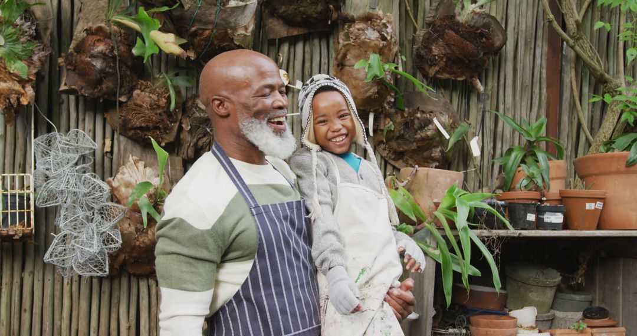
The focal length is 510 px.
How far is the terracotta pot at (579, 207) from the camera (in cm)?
303.9
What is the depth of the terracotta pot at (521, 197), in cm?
303.2
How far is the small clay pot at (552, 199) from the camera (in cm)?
312.7
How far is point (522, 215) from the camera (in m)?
2.930
